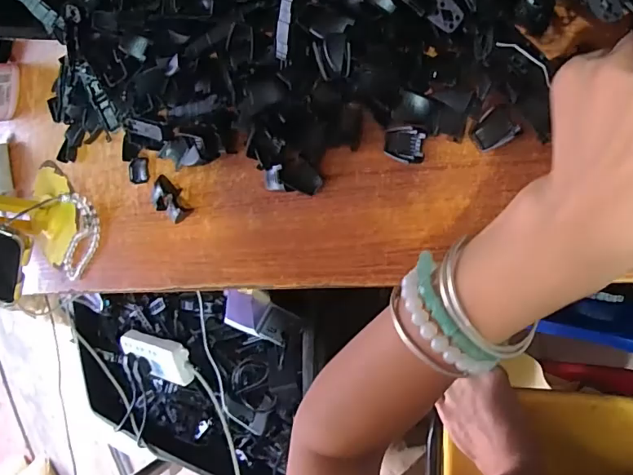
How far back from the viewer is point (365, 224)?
282 millimetres

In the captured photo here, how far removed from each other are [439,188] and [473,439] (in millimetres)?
307

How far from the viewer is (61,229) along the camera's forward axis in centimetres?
43.4

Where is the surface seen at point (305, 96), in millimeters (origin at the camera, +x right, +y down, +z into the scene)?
(-10, -79, 279)

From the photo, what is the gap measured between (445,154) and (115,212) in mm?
272

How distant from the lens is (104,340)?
98.8 cm

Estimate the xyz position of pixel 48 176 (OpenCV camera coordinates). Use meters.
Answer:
(-0.264, -0.062, 0.431)

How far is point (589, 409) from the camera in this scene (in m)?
0.417

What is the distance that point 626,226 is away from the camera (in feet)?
0.514

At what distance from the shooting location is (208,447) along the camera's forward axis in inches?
34.63

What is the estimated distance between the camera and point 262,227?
31.9cm

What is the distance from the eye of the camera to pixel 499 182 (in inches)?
9.54

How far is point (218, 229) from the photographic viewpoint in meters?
0.338

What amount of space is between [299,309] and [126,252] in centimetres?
30.3

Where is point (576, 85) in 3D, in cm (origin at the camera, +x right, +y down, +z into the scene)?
(8.9, -5.7, 15.7)
